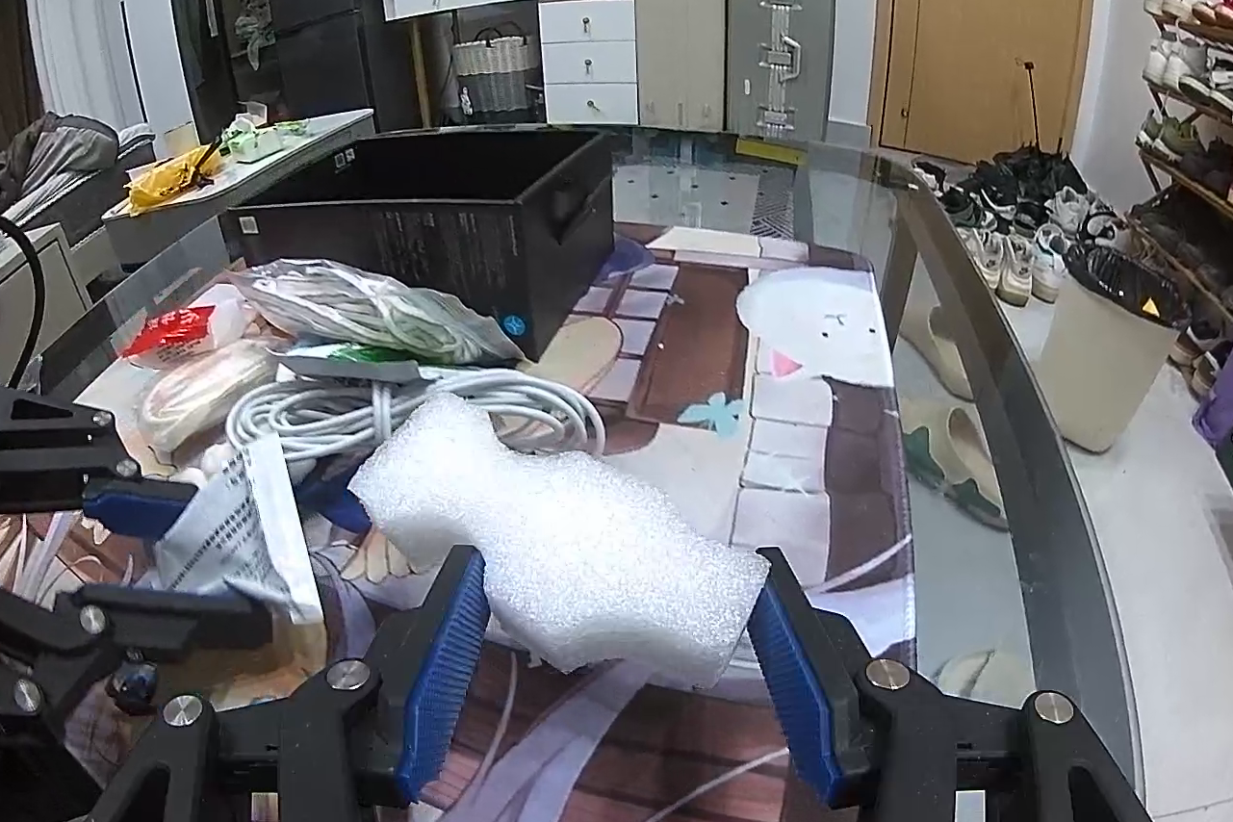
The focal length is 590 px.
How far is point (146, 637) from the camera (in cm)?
9.8
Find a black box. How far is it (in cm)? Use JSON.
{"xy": [504, 220], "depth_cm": 21.8}
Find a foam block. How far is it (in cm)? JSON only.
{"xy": [596, 568], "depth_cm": 10.6}
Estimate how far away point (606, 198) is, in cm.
31.0
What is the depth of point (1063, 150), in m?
1.79
